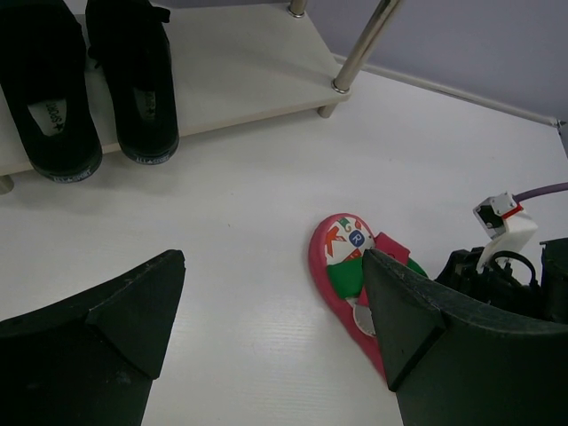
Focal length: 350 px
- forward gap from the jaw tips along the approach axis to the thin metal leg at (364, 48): 38.0 centimetres
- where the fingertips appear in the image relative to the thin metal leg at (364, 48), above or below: Below
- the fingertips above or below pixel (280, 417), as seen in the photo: Above
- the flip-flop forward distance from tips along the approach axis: 19.0 centimetres
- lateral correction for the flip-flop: Right
